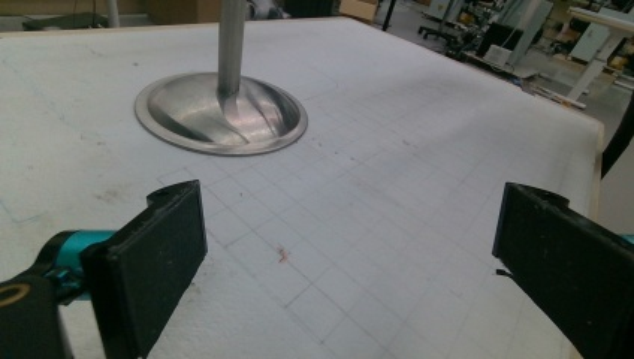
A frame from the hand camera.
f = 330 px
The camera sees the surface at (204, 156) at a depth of 9.4 inches.
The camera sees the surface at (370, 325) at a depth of 6.4 inches.
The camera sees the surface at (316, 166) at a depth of 10.2 inches.
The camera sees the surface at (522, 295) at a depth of 7.9 inches.
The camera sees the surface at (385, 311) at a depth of 6.7 inches.
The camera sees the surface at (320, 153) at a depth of 10.9 inches.
